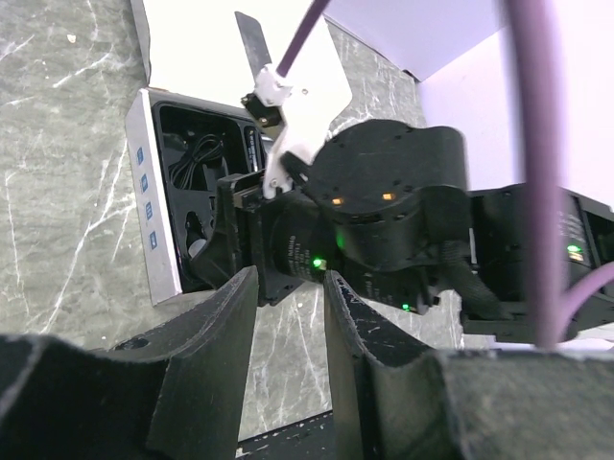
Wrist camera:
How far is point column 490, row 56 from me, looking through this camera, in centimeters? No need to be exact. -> ~88 centimeters
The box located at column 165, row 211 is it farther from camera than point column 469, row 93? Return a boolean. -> false
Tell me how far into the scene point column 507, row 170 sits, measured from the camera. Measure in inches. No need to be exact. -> ~33 inches
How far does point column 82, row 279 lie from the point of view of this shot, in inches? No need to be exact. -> ~13 inches
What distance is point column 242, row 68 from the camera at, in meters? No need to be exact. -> ~0.47 meters
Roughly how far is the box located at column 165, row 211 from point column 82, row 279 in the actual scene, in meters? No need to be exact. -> ~0.10 meters
